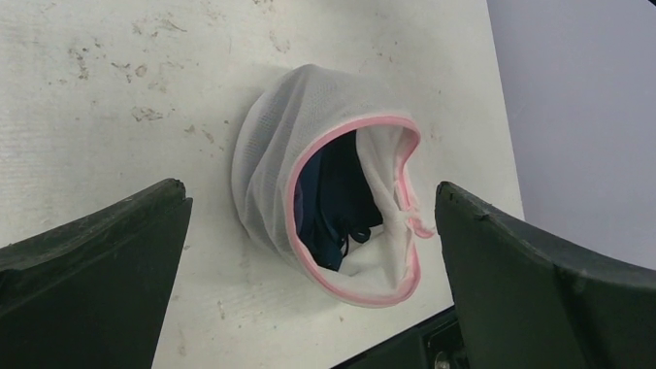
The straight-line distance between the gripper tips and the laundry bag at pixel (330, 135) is 8.9 centimeters.
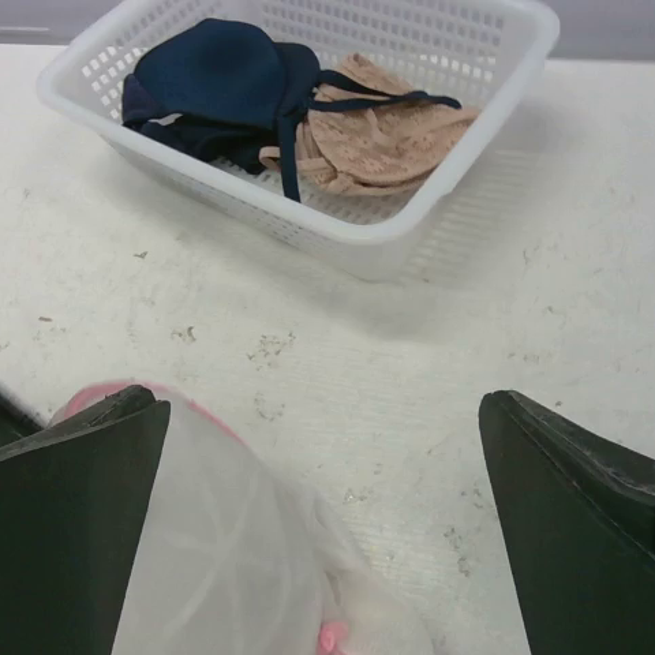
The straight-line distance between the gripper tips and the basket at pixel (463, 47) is 43.3 centimeters.
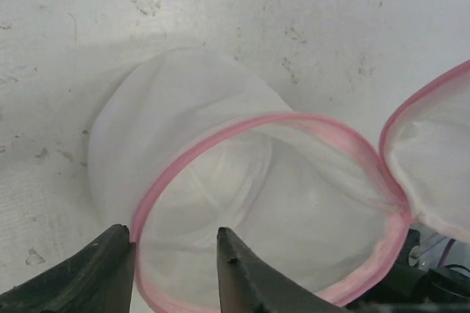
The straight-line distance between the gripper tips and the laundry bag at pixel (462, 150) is 14.3 centimeters.
